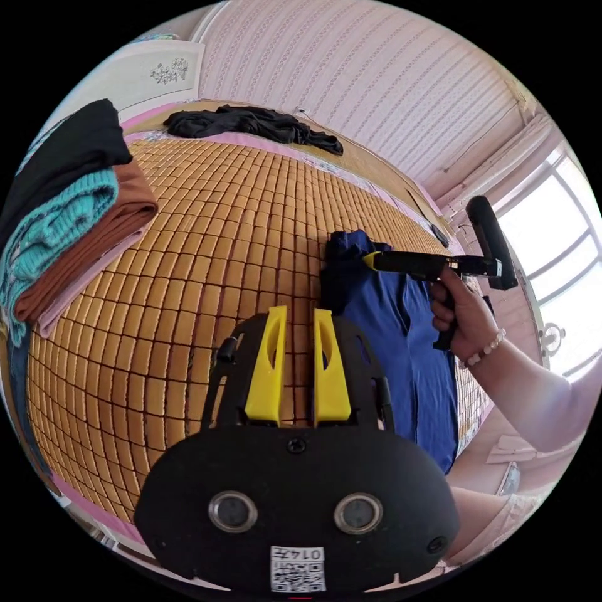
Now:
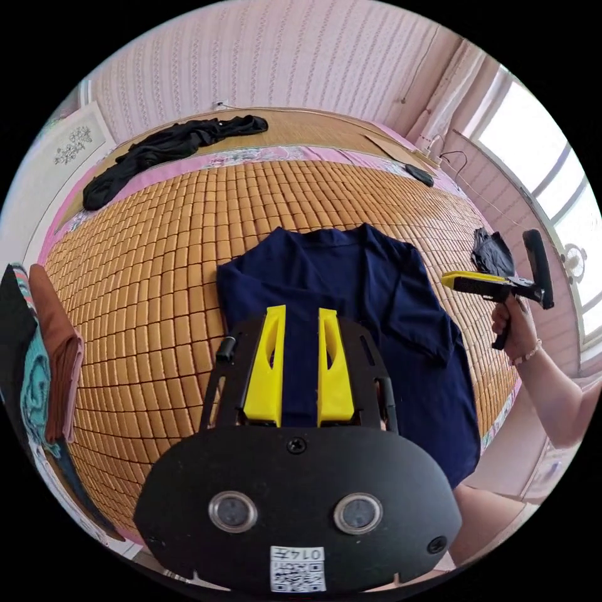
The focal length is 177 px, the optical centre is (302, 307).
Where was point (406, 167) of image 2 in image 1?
[432, 226]
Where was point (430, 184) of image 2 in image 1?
[446, 246]
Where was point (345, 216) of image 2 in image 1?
[394, 244]
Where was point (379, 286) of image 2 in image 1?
[410, 296]
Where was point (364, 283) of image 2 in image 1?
[403, 289]
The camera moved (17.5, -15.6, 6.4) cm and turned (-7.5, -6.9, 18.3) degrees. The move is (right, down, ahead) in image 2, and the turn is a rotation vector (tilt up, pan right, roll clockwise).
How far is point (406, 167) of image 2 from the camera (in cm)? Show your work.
Match in image 1: (432, 226)
Lens distortion: too large to triangulate
Depth ≈ 67.0 cm
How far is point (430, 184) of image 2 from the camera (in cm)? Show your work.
Match in image 1: (446, 246)
Lens distortion: too large to triangulate
Depth ≈ 65.0 cm
